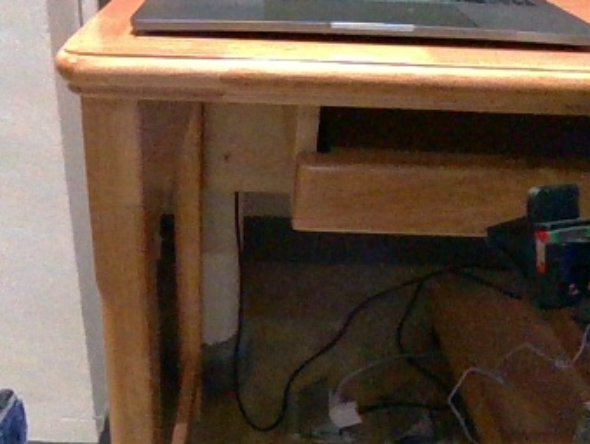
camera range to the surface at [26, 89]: 71cm
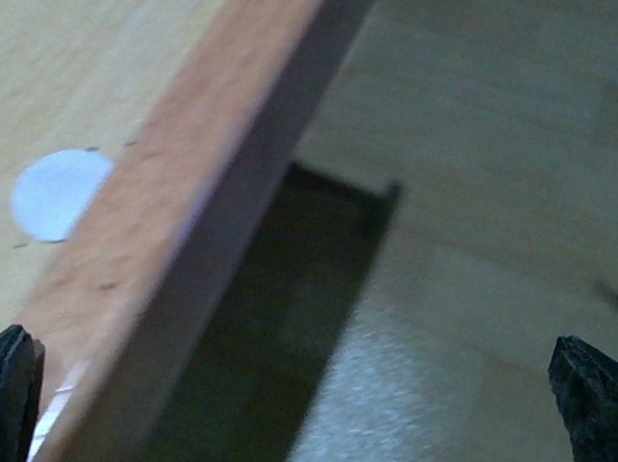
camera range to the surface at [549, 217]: 94cm
